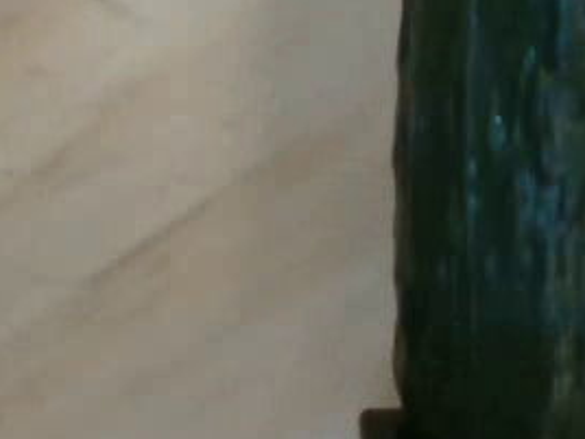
Camera-to-point at x=494, y=234 range? (Unit: inches) Answer: 6
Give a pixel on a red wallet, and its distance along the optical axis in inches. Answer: Not in frame.
